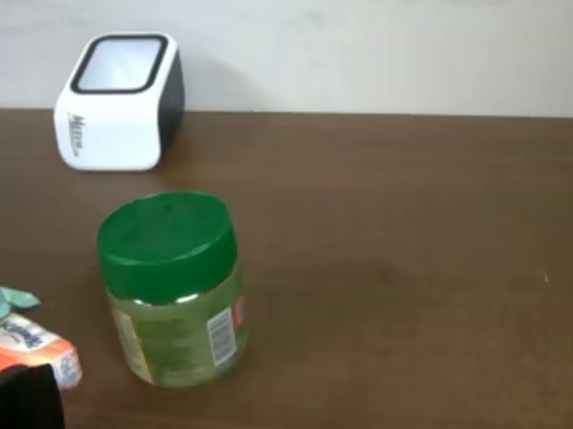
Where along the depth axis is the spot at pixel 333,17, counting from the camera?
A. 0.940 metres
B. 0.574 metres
B
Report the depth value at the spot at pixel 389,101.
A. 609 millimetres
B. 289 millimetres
A
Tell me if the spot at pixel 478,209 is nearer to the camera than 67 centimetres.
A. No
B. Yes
B
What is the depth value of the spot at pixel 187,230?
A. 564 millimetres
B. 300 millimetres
B
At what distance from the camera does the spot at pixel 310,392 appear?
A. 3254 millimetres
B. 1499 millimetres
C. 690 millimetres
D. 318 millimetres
D
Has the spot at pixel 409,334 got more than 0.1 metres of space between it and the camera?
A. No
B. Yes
B
